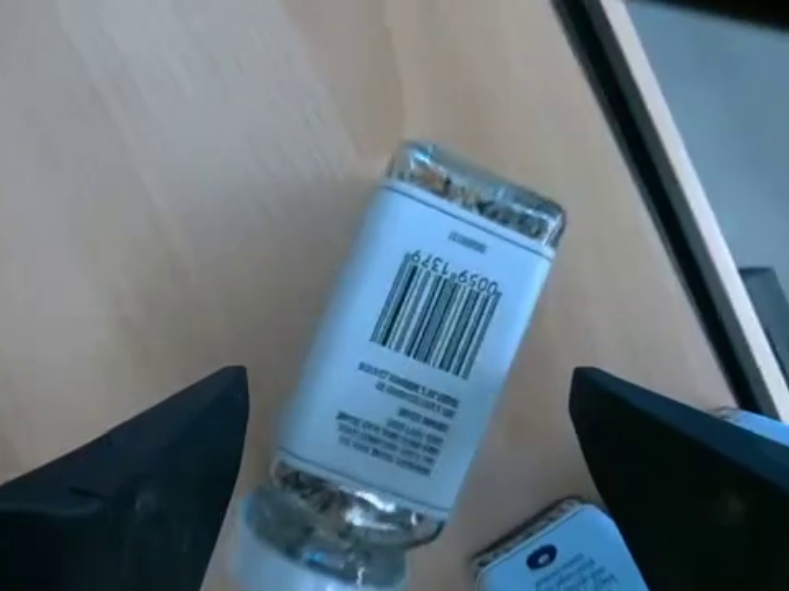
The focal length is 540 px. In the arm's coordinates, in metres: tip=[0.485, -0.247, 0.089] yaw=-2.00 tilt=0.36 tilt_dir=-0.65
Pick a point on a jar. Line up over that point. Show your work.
Jar: at (405, 357)
Spot straight below the gripper: (406, 386)
Error right in the image ≈ 0.000 m
Error up in the image ≈ 0.007 m
Image right, in the arm's axes = (cos(yaw), sin(yaw)) = (cos(-2.00), sin(-2.00)) = (-0.416, -0.909)
Image up, in the arm's axes = (-sin(yaw), cos(yaw)) = (0.909, -0.416)
Move = error right × image right + error up × image up = 0.000 × (-0.416, -0.909) + 0.007 × (0.909, -0.416) = (0.006, -0.003) m
Target = tip + move = (0.485, -0.247) + (0.006, -0.003) = (0.491, -0.250) m
Distance to move = √(0.006² + (-0.003)²) = 0.007 m
Lined up already (within 0.02 m)? 0.007 < 0.02, so yes
